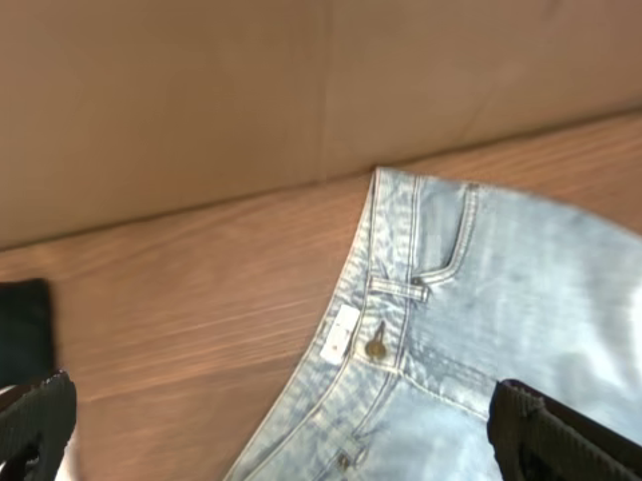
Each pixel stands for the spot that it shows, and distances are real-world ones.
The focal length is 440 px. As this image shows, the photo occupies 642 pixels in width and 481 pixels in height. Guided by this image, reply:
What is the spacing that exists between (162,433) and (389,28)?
1.168ft

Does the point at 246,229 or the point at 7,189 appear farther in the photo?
the point at 246,229

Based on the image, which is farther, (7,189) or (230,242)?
(230,242)

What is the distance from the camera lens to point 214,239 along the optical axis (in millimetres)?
427

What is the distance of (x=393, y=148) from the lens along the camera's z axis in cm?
41.4

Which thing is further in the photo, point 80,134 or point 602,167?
point 602,167

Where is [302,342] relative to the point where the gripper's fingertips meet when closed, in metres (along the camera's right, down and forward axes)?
(-0.008, 0.058, 0.296)

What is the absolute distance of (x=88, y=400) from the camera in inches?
14.66

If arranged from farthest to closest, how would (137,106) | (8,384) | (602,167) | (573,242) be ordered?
(602,167) > (573,242) > (8,384) > (137,106)

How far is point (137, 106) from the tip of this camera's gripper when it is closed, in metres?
0.235

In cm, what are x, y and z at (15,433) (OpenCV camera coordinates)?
(-5.3, 3.4, 7.1)

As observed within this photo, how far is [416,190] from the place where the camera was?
43.4 cm

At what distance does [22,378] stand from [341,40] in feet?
1.244

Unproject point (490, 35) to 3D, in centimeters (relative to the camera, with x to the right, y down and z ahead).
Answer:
(10.8, -13.2, 28.7)

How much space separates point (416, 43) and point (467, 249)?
0.208 m

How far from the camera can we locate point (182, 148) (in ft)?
1.064

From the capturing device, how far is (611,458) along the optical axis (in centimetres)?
6.6

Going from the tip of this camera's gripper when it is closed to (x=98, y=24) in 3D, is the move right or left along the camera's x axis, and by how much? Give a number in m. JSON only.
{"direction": "left", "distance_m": 0.099}

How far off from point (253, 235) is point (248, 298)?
0.209 ft

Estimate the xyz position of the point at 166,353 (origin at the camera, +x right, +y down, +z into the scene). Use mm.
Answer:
(-142, 104, 388)

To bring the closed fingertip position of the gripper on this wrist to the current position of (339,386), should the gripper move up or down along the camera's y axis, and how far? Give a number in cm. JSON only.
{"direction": "down", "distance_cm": 9.2}

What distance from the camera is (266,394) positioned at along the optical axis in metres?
0.374

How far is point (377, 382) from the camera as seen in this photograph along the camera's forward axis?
37.7 cm

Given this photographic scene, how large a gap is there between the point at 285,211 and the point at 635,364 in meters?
0.331

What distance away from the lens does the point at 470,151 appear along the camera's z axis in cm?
45.7

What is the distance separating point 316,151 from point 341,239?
0.093 metres

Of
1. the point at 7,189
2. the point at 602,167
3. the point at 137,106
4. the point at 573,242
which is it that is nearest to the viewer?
the point at 137,106
